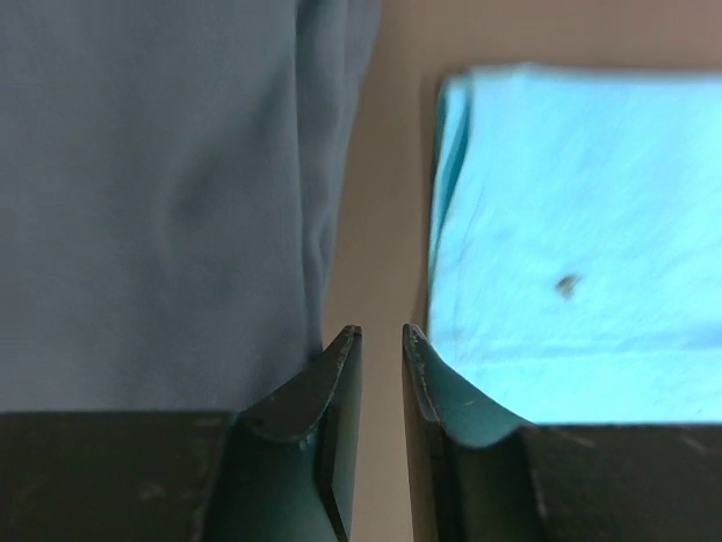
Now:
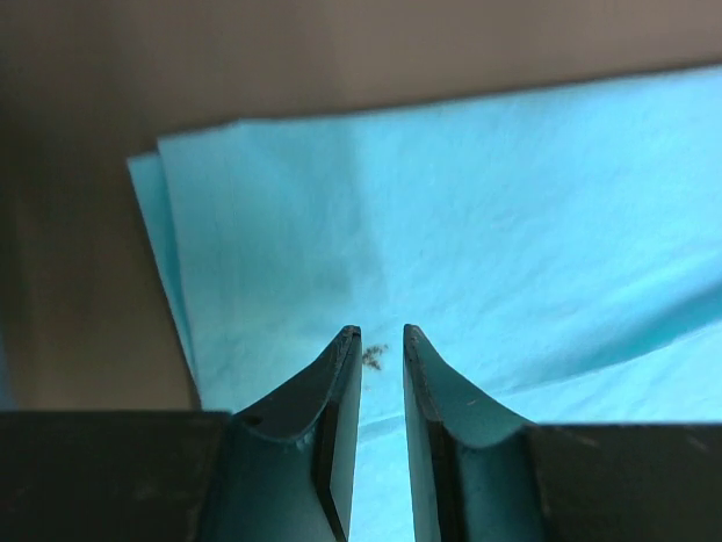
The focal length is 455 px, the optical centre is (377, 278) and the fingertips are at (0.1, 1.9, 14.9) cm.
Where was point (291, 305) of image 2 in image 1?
[518, 223]
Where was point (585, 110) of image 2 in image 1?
out of view
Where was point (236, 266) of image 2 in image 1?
[490, 180]
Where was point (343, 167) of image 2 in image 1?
[588, 116]
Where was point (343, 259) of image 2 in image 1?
[567, 192]
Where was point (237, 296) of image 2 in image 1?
[484, 205]
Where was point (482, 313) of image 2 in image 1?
[670, 266]
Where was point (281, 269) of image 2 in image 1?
[519, 191]
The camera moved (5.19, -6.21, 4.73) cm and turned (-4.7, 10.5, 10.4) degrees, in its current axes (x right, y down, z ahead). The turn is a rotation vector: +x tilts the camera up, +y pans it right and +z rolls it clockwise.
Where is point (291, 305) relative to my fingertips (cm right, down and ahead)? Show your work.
Match in image 1: (518, 223)
Lens distortion: small
With the camera's turn undone = (518, 223) rotated by (4.7, -10.5, -10.4) degrees = (417, 171)
Shift in y = 171 − 305 = -134 px
Pixels from centre = 171 − 278 = -107 px
Depth = (focal length × move down − pixels from centre × move ahead) ÷ shift = (455 × (-6.21) − (-107) × 4.73) ÷ (-134) = (-2825.55 − (-506.11)) ÷ (-134) = -2319.44 ÷ (-134) = 17.3 cm
Right of the camera = (x − centre x) × depth ÷ focal length = (291 − 377) × 17.3 ÷ 455 = -3.3 cm
Down from the camera = (y − centre y) × depth ÷ focal length = (305 − 278) × 17.3 ÷ 455 = 1.0 cm
Offset = (right, down, depth) − fingertips = (-3.3, 1.0, 17.3) − (0.1, 1.9, 14.9) = (-3.4, -0.9, 2.4) cm
Between the fingers? no
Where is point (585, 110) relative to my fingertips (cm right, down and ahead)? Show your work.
Match in image 1: out of view, so can't triangulate
Depth ≈ 17.4 cm
Right of the camera ≈ 8.1 cm
Down from the camera ≈ -6.5 cm
Offset = (right, down, depth) − fingertips = (8.1, -6.5, 17.4) − (0.1, 1.9, 14.9) = (8.0, -8.4, 2.5) cm
Between the fingers? no
